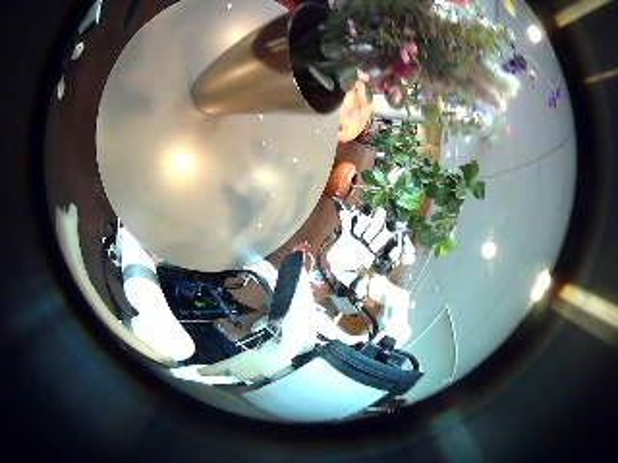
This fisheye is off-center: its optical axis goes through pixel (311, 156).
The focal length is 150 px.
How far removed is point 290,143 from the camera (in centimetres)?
50.4

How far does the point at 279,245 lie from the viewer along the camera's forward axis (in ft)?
1.823

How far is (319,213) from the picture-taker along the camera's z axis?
2479mm

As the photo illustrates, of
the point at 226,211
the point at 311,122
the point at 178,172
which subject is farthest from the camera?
the point at 311,122

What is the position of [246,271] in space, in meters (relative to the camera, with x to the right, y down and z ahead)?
(-0.231, 0.406, 0.403)

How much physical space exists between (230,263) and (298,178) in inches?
15.54

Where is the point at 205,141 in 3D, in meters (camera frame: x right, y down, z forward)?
(-0.229, -0.032, 0.272)

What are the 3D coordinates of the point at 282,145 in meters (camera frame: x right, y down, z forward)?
(-0.094, -0.036, 0.474)

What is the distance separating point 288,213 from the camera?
0.572m

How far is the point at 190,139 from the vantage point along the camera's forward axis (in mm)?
243

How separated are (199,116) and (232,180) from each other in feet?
0.575

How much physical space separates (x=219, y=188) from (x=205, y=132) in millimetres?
138

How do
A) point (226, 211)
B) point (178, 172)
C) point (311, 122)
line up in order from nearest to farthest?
point (178, 172) → point (226, 211) → point (311, 122)

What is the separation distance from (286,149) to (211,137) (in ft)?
0.825

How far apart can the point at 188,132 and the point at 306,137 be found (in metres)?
0.405

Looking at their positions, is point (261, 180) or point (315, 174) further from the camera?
point (315, 174)

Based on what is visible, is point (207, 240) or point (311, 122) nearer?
point (207, 240)

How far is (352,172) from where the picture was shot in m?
2.088

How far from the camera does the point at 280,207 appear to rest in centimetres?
52.4

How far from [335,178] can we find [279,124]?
172.2 cm

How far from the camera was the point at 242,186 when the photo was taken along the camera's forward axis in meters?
0.372

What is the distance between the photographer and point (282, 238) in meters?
0.570

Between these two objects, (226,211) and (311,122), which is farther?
(311,122)
